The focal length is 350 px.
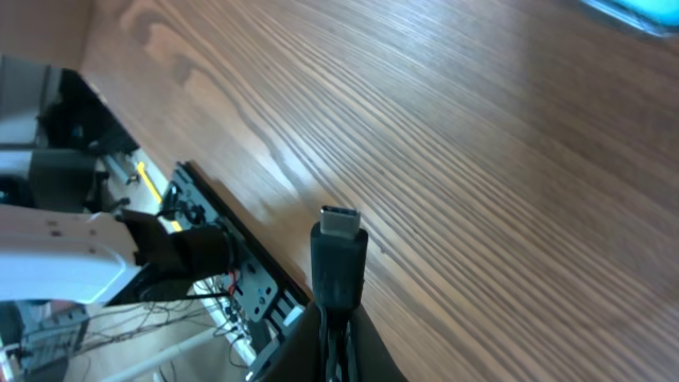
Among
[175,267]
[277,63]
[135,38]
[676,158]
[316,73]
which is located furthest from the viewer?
[135,38]

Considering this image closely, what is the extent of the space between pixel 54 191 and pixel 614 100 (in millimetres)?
2665

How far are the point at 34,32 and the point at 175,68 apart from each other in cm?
31.0

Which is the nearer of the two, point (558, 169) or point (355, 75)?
point (558, 169)

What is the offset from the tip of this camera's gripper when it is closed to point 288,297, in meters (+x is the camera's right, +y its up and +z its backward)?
(-0.053, -0.084, -0.284)

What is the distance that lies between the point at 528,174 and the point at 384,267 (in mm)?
152

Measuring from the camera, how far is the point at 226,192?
1.493 feet

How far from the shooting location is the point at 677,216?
216 millimetres

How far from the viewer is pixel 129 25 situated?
1.817ft

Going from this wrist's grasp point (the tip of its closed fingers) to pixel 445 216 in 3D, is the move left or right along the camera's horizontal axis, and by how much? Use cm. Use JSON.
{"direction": "right", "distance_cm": 9.4}

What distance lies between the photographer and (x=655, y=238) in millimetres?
223

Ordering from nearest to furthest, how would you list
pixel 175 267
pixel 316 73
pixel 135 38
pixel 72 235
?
pixel 72 235
pixel 175 267
pixel 316 73
pixel 135 38

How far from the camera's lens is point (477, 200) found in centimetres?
28.2

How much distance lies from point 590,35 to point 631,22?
0.070 feet

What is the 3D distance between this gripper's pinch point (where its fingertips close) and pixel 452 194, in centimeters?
22.3

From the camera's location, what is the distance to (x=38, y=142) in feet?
6.125

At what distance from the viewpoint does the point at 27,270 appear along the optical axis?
0.736 ft

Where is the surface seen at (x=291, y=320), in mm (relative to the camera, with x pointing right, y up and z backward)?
(-48, -140, -367)

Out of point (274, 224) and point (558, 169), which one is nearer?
point (558, 169)

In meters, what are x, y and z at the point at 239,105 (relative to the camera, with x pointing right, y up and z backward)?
(-0.120, 0.105, -0.427)

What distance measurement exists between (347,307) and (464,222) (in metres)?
0.229

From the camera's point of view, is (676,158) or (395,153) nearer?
(676,158)

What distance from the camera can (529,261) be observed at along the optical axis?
26.4 centimetres

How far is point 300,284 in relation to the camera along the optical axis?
0.395 m

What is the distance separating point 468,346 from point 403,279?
0.253 feet

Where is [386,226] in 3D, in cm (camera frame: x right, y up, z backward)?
(4.8, -3.5, -33.0)

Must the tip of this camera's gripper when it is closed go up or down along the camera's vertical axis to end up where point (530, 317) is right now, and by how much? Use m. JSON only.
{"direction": "down", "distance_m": 0.065}
